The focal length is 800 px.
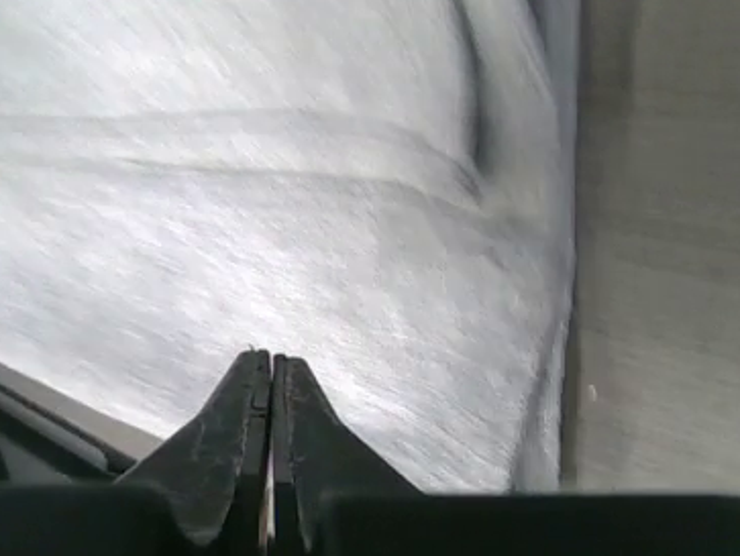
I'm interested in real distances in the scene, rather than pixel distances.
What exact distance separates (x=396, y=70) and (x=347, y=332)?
0.236ft

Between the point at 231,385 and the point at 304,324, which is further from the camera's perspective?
the point at 304,324

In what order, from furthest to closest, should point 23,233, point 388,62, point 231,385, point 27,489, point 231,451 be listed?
point 23,233
point 388,62
point 231,385
point 231,451
point 27,489

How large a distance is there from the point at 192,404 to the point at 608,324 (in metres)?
0.153

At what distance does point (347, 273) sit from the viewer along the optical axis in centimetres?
19.2

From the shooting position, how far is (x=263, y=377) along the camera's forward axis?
0.416 feet

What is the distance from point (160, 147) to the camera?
0.206m

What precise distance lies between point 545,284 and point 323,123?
2.26 inches

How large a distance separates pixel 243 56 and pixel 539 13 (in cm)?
6.7

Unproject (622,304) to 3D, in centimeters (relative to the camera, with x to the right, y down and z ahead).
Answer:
(4.7, 0.5, 15.5)

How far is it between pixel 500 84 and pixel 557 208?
2.5 centimetres

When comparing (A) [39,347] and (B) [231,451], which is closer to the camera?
(B) [231,451]

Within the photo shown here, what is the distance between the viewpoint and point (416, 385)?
0.646 ft

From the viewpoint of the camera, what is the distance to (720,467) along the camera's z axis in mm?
160

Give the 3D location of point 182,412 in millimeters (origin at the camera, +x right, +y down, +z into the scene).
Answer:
(-65, 46, 270)

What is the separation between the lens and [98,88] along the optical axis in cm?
20.7

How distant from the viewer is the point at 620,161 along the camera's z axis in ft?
0.462

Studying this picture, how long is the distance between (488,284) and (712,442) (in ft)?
0.169

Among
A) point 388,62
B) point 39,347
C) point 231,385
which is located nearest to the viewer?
point 231,385

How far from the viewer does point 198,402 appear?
0.858ft

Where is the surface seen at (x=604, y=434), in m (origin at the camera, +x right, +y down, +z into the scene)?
(0.048, 0.033, 0.172)

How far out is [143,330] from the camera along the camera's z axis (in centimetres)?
26.0
